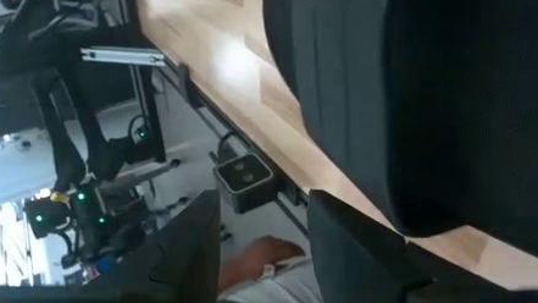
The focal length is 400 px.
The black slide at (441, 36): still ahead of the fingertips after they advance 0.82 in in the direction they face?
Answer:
Yes.
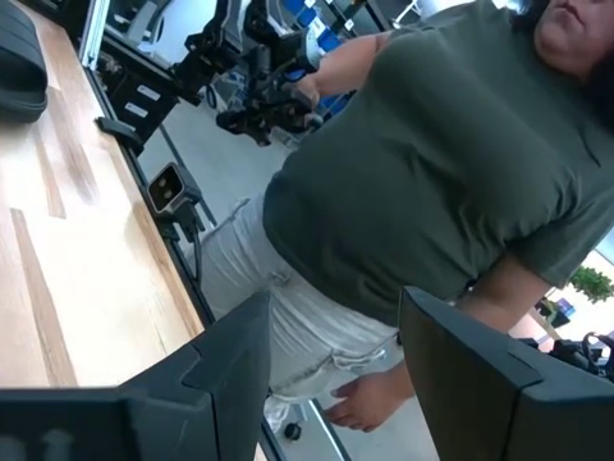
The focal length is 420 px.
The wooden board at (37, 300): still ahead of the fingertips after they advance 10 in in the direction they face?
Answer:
No.
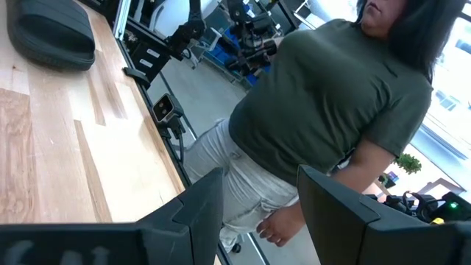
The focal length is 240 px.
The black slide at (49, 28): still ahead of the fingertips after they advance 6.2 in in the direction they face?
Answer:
Yes.
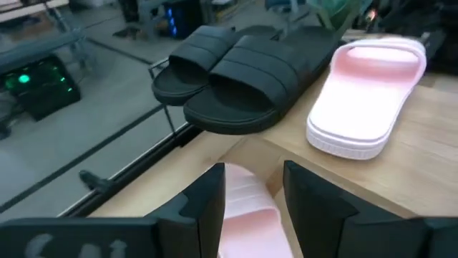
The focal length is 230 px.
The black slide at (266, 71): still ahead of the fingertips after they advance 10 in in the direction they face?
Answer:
No.
